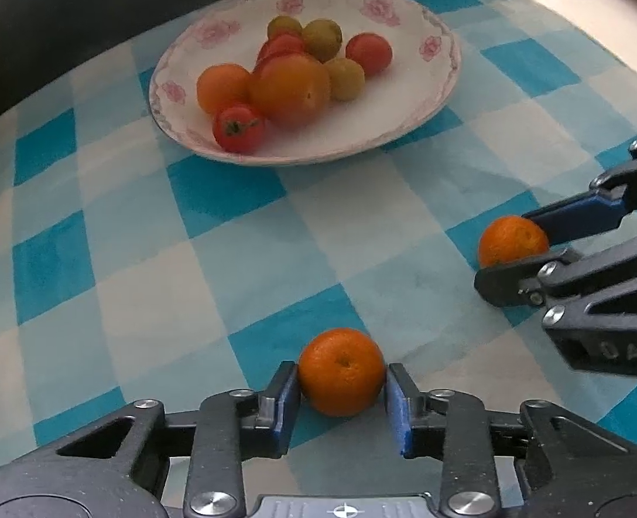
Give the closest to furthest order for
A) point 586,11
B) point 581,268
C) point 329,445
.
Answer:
point 581,268 < point 329,445 < point 586,11

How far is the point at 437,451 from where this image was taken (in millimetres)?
99

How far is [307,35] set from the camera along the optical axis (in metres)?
0.252

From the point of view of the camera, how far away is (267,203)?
223mm

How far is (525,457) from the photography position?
3.23 inches

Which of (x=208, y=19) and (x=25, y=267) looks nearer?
(x=25, y=267)

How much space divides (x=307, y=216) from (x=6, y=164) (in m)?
0.244

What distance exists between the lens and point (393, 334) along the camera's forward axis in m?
0.183

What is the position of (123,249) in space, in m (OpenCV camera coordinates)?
(-0.104, -0.005, 0.218)

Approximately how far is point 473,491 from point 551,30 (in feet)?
1.172

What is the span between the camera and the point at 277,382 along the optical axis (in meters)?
0.129

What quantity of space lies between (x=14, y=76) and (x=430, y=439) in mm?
388

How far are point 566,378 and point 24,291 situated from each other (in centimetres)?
28.1

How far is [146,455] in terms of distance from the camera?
0.080 m

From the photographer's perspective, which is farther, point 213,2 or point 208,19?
point 213,2

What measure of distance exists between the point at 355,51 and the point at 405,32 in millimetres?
47

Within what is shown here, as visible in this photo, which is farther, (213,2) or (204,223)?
(213,2)

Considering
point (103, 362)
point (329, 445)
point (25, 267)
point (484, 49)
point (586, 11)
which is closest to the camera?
point (329, 445)

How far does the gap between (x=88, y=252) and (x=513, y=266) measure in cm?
21.1

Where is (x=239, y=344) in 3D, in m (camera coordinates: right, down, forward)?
(-0.035, 0.037, 0.187)

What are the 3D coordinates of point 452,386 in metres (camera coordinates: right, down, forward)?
(0.055, 0.052, 0.169)

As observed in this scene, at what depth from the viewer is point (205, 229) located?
0.219 m

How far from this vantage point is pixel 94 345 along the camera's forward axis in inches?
7.52
